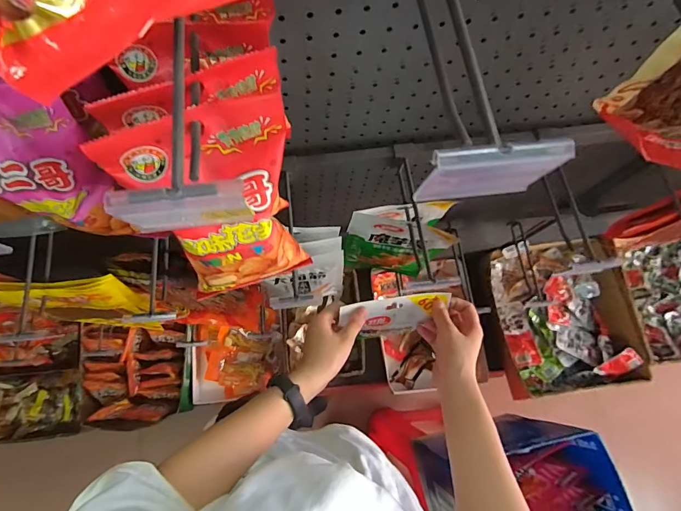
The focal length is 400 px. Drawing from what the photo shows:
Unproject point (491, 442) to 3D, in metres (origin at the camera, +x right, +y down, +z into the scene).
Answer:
(0.156, 0.197, 0.443)

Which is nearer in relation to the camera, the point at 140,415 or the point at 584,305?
the point at 140,415

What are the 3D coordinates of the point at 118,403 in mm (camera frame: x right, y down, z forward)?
(-590, 392, 1006)

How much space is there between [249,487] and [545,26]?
0.508 m

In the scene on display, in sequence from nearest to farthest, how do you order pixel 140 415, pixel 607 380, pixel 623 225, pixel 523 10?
1. pixel 523 10
2. pixel 623 225
3. pixel 140 415
4. pixel 607 380

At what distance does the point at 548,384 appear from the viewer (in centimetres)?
119.9

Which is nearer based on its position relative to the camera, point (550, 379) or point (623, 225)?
point (623, 225)

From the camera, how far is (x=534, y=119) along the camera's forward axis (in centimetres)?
57.9

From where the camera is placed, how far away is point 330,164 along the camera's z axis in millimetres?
626

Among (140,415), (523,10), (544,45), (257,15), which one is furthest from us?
(140,415)

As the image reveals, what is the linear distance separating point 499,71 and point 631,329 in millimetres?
1008

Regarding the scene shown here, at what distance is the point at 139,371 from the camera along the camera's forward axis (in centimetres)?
105.2

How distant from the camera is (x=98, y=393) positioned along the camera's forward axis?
1017 millimetres

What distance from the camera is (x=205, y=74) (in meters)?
0.240

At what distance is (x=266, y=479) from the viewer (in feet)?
1.101

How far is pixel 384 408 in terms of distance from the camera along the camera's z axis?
1295 mm

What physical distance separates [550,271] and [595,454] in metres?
0.689

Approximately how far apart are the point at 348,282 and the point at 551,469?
2.193 feet

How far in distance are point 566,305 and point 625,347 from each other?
0.167m

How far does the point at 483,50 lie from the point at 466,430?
40.7 cm

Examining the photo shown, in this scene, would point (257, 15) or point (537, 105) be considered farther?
point (537, 105)

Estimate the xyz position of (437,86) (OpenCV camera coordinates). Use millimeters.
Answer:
(110, -196, 479)

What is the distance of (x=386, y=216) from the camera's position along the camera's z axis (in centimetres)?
58.1
